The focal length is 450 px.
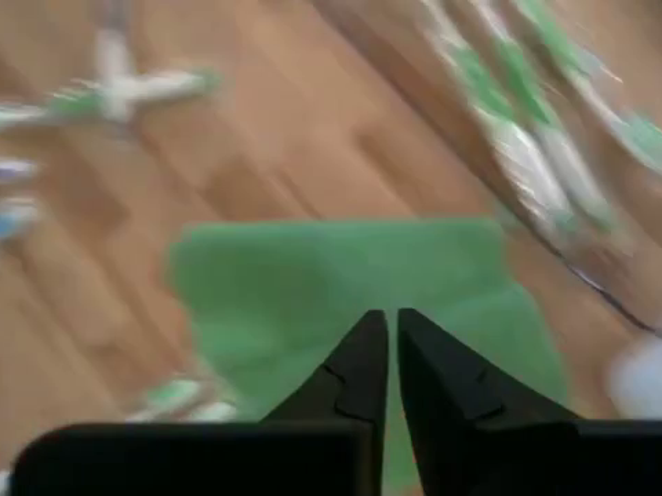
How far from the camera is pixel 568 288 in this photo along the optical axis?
0.234 meters

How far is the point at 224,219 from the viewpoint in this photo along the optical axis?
0.280 meters

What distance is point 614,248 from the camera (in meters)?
0.225

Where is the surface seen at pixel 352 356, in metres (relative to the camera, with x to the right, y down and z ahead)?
(0.004, 0.019, 0.077)

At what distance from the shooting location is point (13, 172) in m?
0.311

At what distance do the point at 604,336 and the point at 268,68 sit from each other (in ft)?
0.815

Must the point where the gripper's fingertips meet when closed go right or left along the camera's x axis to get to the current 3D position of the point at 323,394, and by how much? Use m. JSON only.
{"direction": "left", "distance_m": 0.018}

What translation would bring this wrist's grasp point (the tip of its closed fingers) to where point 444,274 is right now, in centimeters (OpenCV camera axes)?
(4.4, -0.4, 12.7)

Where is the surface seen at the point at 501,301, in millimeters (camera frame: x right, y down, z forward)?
(91, 28, 233)

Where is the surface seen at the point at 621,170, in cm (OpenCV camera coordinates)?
(15.1, -4.1, 22.3)

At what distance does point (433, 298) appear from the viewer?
233 mm

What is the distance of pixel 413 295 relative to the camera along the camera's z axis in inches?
9.16

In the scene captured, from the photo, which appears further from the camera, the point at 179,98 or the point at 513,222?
the point at 179,98

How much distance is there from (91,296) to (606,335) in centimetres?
31.0

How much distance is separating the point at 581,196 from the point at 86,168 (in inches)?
11.91

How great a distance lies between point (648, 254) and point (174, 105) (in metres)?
0.290

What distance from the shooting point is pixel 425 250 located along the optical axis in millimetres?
240

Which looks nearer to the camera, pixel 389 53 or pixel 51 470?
pixel 51 470

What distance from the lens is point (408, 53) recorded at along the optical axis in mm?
256

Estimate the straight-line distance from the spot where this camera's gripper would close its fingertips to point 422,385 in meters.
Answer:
0.031

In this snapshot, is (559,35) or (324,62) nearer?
(559,35)

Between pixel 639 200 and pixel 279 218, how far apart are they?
198 millimetres

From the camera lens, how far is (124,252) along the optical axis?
11.57 inches

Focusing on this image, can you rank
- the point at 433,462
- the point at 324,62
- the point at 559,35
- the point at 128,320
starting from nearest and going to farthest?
the point at 433,462
the point at 559,35
the point at 324,62
the point at 128,320

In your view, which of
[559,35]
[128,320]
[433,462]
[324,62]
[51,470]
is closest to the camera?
[51,470]

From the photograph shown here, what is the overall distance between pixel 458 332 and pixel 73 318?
0.244 m

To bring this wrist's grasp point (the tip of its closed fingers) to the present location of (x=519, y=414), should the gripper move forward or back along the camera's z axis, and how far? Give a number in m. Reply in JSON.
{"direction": "back", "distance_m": 0.051}
